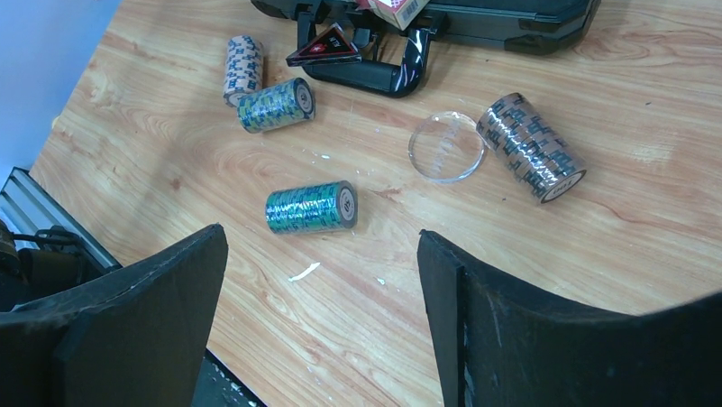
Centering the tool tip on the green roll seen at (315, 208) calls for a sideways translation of 1.1 cm to the left.
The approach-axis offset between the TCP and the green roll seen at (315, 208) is 10.0 cm.
